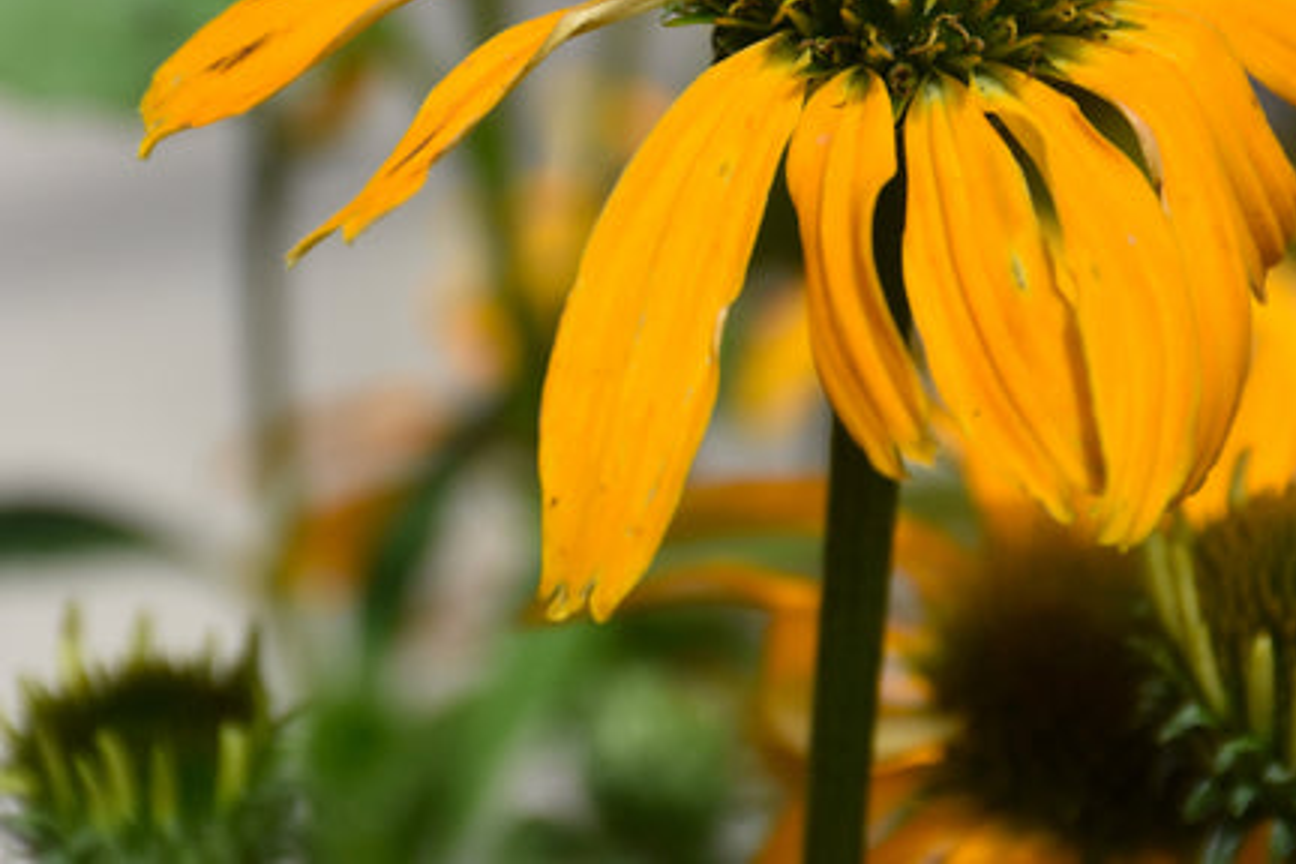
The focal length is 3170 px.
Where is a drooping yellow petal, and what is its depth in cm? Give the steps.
Pixel: (655, 325)
Opposite edges: (559, 613), (745, 49)
Size in pixels = sqrt((745 - 559)^2 + (613 - 49)^2) = 594 px
Actual size ≈ 3.4 cm
Depth = focal length * actual size / size in pixels = 3170 * 3.4 / 594 = 18.1 cm
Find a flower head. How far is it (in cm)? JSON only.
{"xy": [871, 16], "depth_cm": 20.4}
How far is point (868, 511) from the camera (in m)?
0.184
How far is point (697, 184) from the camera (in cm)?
18.7
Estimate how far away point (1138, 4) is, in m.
0.202
